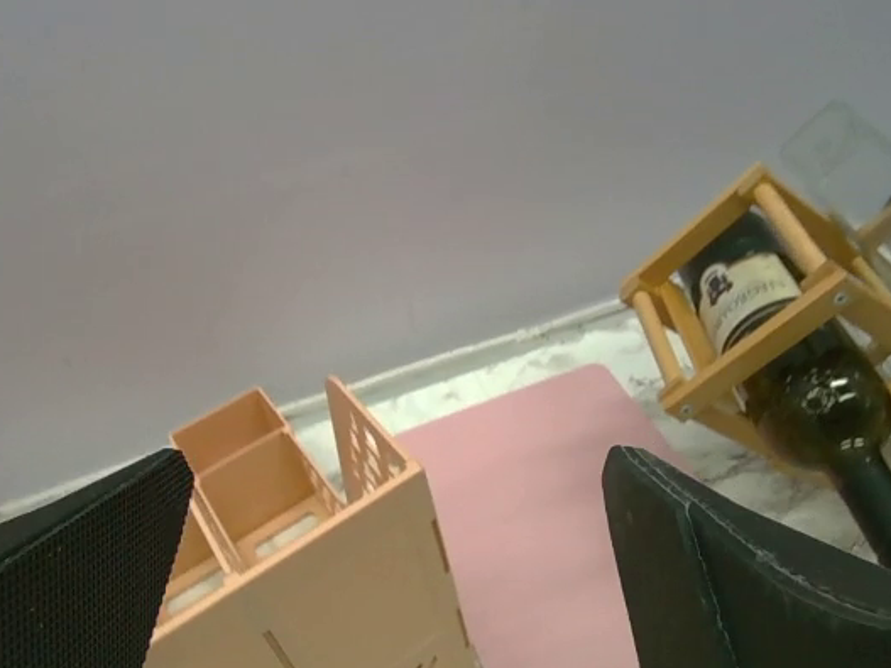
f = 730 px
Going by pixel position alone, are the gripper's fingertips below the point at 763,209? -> Yes.
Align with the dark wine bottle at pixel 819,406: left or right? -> The answer is right.
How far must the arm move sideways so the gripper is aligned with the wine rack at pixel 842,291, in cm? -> It comes to 22.8 centimeters to the right.
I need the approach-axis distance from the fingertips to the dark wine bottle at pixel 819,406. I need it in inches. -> 6.5 inches forward.
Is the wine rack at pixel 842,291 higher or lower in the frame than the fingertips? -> The wine rack at pixel 842,291 is higher in the frame.
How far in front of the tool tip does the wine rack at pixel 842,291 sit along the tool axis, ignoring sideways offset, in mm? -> About 198 millimeters, forward only.
